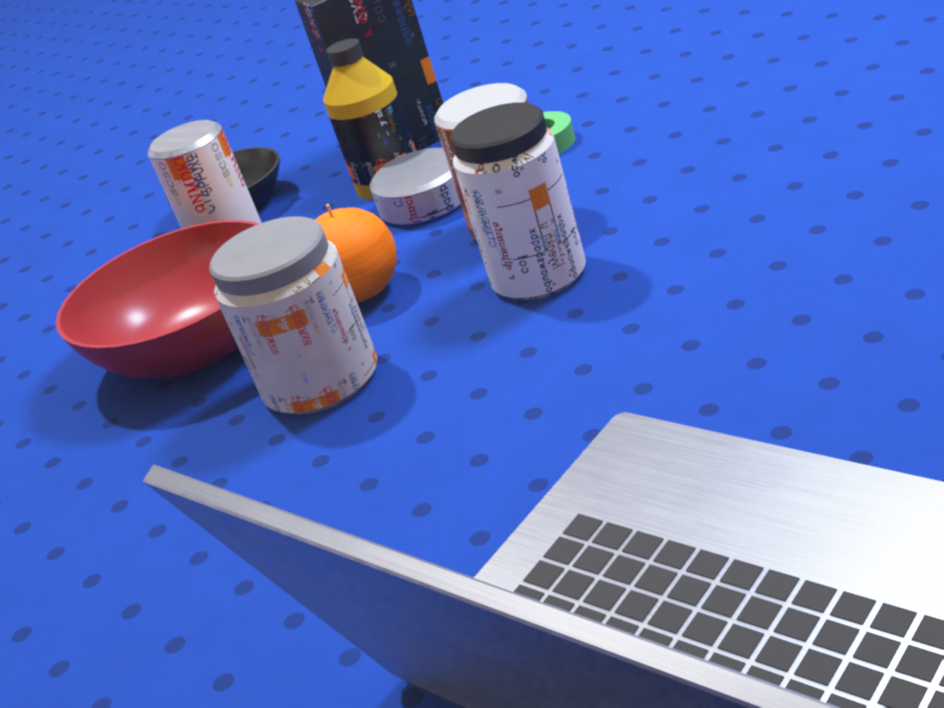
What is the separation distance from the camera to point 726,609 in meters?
0.580

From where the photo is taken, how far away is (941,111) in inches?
37.74

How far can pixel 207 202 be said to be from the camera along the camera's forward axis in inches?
40.48

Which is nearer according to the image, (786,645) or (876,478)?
(786,645)

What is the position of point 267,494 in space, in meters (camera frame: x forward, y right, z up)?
(0.782, -0.131, -0.090)

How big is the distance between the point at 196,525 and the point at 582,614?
28.8 cm

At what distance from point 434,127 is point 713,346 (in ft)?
1.610

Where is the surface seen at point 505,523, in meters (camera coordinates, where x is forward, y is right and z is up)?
(0.696, 0.019, -0.097)

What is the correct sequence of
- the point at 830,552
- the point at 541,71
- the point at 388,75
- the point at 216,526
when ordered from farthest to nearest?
the point at 541,71 > the point at 388,75 > the point at 830,552 > the point at 216,526

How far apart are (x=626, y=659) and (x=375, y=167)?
0.811m

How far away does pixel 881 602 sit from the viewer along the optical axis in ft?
1.837

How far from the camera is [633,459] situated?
2.271 feet

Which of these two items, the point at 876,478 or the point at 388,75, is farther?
the point at 388,75

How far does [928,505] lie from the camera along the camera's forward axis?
60.1 cm

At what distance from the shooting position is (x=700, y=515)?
0.640 meters

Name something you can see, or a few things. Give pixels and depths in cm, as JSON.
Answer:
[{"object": "bowl", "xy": [153, 306], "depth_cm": 101.3}]

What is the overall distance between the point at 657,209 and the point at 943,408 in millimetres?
334

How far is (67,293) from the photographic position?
44.52 inches
